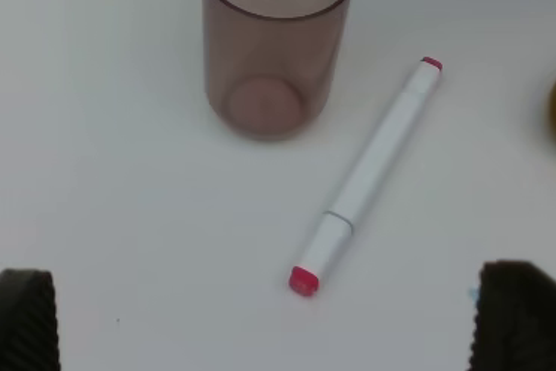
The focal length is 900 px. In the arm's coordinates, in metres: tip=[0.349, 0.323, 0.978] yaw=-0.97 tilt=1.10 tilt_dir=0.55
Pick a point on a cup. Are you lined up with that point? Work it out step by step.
Cup: at (275, 32)
Spot straight below the gripper: below the picture
Error right in the picture ≈ 0.032 m
Error up in the picture ≈ 0.215 m
Picture right, in the arm's axes = (cos(yaw), sin(yaw)) = (cos(-0.97), sin(-0.97)) = (0.565, -0.825)
Picture up, in the arm's axes = (-sin(yaw), cos(yaw)) = (0.825, 0.565)
Move = error right × picture right + error up × picture up = 0.032 × (0.565, -0.825) + 0.215 × (0.825, 0.565) = (0.195, 0.095) m
Goal = tip + move = (0.349, 0.323) + (0.195, 0.095) = (0.544, 0.418) m
Length of the move = √(0.195² + 0.095²) = 0.217 m
Lined up (within 0.02 m)? 0.217 ≥ 0.02, so no
